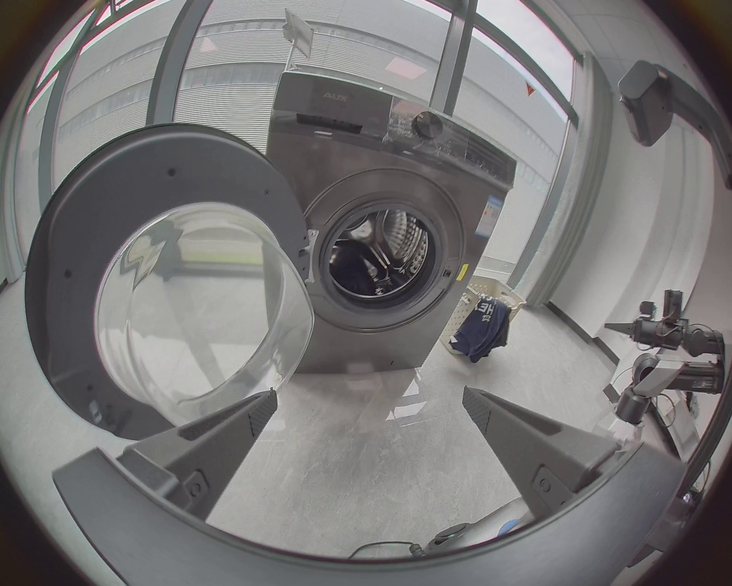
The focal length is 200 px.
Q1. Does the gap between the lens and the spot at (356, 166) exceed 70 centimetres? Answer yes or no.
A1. no

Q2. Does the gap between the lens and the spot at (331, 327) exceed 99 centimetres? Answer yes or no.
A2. no

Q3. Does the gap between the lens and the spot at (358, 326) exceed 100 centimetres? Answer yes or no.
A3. no

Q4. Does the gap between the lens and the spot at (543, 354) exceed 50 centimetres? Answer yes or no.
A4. yes

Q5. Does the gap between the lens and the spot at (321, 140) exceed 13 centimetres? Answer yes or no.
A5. yes

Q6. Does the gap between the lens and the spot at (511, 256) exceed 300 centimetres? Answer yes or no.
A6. no

